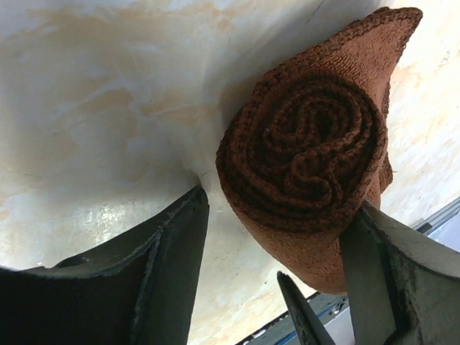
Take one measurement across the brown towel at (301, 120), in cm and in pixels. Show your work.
Actual size ~ 5.5 cm
Endpoints: (249, 99), (387, 157)
Size in pixels = sqrt((387 - 249)**2 + (157 - 99)**2) = 150 px
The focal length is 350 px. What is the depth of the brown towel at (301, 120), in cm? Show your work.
Depth = focal length * actual size / size in pixels = 350 * 5.5 / 150 = 12.8 cm
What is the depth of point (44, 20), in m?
0.080
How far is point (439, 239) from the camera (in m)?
0.789
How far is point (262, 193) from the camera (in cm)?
12.6
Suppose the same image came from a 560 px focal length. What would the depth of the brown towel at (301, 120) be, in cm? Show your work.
Depth = focal length * actual size / size in pixels = 560 * 5.5 / 150 = 20.5 cm
